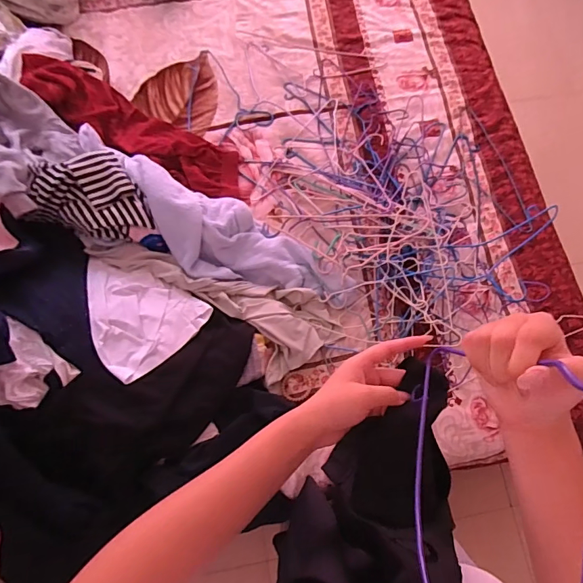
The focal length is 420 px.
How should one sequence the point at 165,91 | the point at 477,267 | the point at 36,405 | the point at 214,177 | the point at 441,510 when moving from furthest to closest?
the point at 165,91 → the point at 214,177 → the point at 477,267 → the point at 36,405 → the point at 441,510

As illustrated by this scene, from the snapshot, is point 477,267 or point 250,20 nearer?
point 477,267

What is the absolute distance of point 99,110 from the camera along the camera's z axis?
1224 mm

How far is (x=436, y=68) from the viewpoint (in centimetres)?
130.5

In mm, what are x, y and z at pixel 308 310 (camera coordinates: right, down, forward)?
(46, 51, 1022)

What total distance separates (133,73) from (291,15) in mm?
507

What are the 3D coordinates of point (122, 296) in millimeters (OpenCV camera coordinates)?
(-352, 19, 974)

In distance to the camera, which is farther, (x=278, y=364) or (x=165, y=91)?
(x=165, y=91)

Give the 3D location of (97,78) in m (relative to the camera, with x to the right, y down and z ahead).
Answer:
(-0.491, -0.541, 1.281)

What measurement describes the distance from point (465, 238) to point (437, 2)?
886mm

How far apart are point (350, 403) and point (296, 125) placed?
1.041 metres

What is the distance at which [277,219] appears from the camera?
1.111 m

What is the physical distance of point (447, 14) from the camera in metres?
1.417

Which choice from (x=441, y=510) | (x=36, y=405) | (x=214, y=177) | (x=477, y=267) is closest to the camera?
(x=441, y=510)

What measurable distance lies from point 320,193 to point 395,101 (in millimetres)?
374

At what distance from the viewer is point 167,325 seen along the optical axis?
94.9 centimetres

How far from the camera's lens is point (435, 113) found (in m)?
1.236

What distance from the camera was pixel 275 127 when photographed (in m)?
1.272

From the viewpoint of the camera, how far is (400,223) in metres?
1.050

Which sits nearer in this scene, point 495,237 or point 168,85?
point 495,237

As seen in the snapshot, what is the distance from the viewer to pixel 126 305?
0.964m

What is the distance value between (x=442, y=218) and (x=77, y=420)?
0.925 metres

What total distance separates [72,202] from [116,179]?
0.343ft
